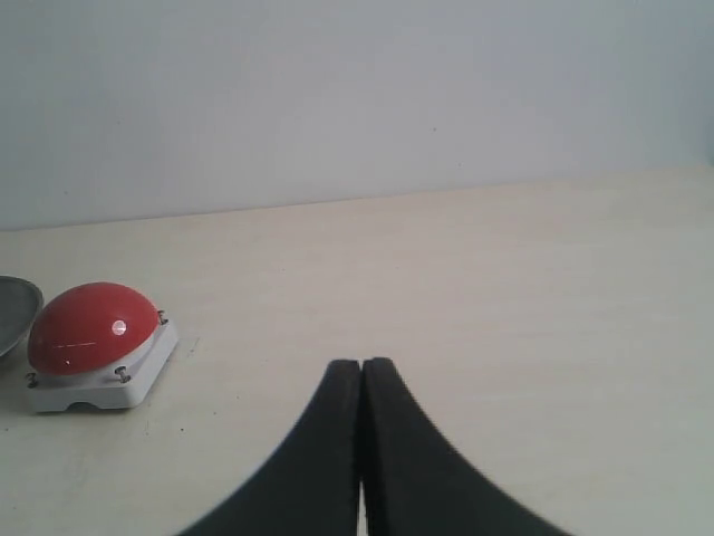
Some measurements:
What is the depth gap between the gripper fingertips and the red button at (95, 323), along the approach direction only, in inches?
About 9.7 inches.
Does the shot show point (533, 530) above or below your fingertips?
Below.
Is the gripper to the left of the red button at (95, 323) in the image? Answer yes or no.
no
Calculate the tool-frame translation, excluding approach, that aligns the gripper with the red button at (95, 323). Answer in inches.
Left 7.1 inches, down 4.4 inches.
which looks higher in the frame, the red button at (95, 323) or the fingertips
The red button at (95, 323).
